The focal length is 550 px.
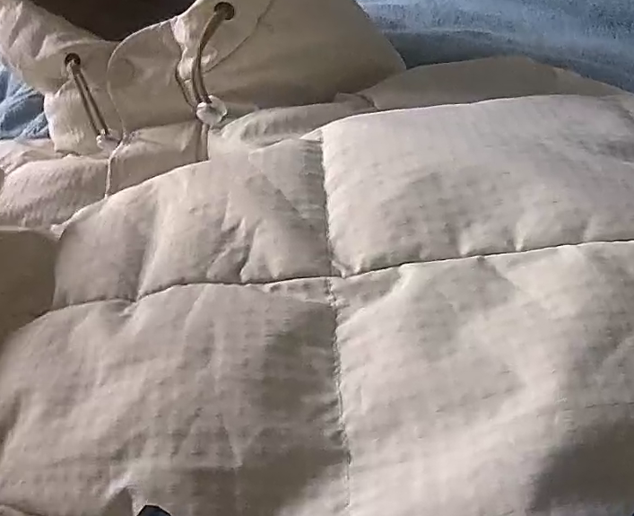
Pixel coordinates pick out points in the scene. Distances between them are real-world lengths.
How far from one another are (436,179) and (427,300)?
0.05 metres

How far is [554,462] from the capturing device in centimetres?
10.7

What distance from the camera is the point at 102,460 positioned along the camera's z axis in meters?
0.14

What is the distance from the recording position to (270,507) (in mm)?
125

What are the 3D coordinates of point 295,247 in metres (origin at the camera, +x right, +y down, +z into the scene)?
(-0.007, -0.004, 0.191)

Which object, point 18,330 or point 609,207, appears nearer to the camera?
point 609,207

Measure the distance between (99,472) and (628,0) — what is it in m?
0.44

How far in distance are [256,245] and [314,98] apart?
0.14 metres

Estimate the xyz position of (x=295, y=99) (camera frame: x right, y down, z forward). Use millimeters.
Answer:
(-14, -90, 307)

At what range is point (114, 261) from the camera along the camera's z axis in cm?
21.5

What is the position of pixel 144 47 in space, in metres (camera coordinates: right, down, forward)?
(-0.109, -0.132, 0.316)

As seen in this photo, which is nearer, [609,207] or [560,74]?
[609,207]

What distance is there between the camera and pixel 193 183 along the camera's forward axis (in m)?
0.24

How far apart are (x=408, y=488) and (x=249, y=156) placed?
0.17 metres

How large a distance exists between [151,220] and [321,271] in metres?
0.09

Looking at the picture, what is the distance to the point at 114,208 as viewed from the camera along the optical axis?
0.25 meters

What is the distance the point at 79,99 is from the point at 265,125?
146 mm

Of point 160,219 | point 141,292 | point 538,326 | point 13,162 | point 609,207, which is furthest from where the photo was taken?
point 13,162

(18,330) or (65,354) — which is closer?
(65,354)

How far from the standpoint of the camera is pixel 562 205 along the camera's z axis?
16.7 centimetres

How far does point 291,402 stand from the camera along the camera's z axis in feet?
0.47

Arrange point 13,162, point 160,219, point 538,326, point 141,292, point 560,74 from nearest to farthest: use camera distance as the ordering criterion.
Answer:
point 538,326
point 141,292
point 160,219
point 560,74
point 13,162

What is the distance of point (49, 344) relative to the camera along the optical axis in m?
0.18
